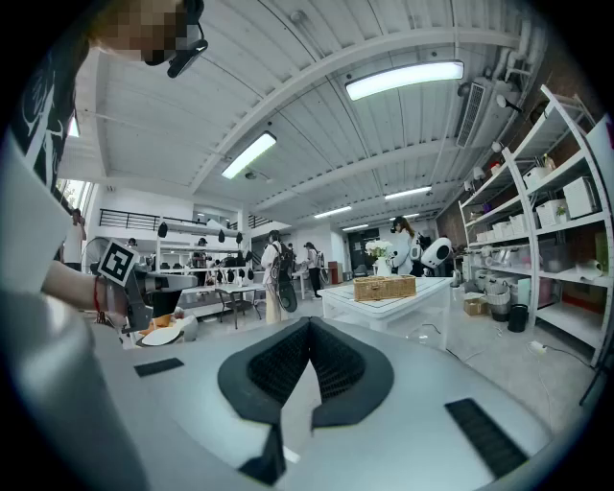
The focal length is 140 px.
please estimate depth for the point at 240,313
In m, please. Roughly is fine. 2.9 meters
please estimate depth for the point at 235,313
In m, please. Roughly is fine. 2.1 meters
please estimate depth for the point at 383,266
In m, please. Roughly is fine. 1.0 meters
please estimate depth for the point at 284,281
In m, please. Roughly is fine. 2.1 meters
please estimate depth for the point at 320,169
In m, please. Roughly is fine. 2.9 meters
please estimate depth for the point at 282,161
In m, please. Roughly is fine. 2.5 meters
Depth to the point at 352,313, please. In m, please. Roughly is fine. 0.6 meters
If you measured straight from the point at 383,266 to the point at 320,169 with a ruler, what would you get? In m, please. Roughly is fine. 2.6 meters
